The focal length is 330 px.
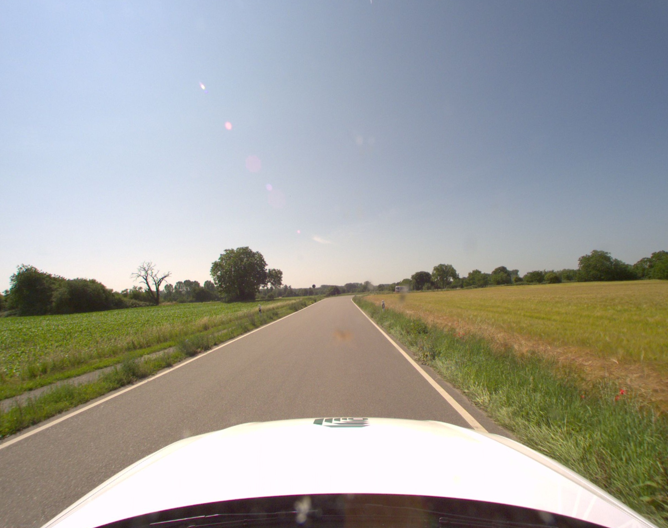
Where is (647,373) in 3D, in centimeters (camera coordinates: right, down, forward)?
(453, 156, 467)

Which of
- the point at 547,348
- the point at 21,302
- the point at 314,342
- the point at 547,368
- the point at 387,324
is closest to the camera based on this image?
the point at 547,368

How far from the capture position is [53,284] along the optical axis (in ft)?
232

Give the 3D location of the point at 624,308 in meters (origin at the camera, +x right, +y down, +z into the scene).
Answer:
(14.61, 2.20, 16.52)

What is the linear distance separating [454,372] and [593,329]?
24.1ft

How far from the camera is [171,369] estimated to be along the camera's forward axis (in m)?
7.38

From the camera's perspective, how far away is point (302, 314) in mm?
24287

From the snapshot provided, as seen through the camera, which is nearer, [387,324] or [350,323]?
[387,324]

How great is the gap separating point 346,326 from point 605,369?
10811mm

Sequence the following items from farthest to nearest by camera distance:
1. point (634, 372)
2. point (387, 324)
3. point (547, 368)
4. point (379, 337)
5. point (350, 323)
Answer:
1. point (350, 323)
2. point (387, 324)
3. point (379, 337)
4. point (547, 368)
5. point (634, 372)

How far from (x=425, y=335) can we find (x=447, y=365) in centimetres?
246

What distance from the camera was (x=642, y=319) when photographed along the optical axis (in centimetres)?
1253

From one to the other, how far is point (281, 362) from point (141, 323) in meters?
30.5

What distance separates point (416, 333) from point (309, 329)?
5944 mm

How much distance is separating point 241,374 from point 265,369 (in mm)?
502

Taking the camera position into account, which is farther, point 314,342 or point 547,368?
point 314,342

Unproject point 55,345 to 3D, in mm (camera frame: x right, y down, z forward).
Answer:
(-16140, 4654, 19207)

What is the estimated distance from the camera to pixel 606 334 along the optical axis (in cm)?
924

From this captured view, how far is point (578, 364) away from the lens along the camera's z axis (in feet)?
18.0

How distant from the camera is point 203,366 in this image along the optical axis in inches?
293

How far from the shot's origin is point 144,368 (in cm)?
684

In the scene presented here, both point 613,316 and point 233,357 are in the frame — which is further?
point 613,316

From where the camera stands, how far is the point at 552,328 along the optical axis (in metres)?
10.8
